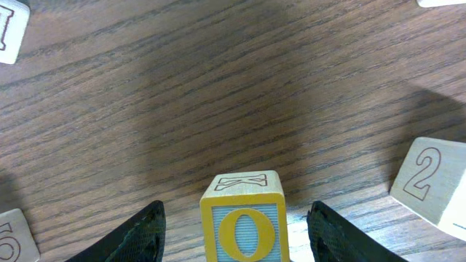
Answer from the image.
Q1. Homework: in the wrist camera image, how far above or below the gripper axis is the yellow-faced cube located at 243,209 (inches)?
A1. up 0.5 in

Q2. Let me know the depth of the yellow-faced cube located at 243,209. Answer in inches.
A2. 3.1 in

